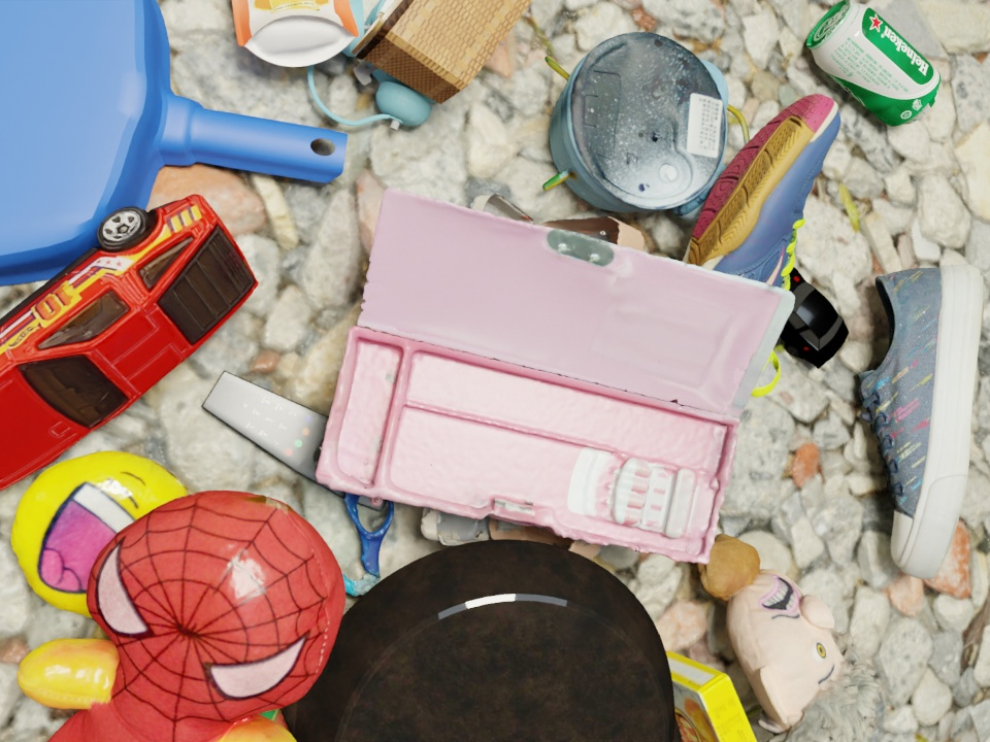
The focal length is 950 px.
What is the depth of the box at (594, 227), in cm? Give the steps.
Endpoints: (500, 194), (445, 545)
Physical size ≈ 22.2 cm
Size in pixels = √((500 − 445)² + (545 − 194)²) = 355 px
Distance = focal length × physical size / size in pixels = 950 × 22.2 / 355 = 59.4 cm
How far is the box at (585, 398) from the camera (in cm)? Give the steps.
Endpoints: (350, 335), (740, 422)
Physical size ≈ 22.5 cm
Size in pixels = √((740 − 350)² + (422 − 335)²) = 400 px
Distance = focal length × physical size / size in pixels = 950 × 22.5 / 400 = 53.4 cm
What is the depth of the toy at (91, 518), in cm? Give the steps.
Endpoints: (147, 457), (36, 595)
Physical size ≈ 9.7 cm
Size in pixels = √((147 − 36)² + (595 − 457)²) = 177 px
Distance = focal length × physical size / size in pixels = 950 × 9.7 / 177 = 52.1 cm
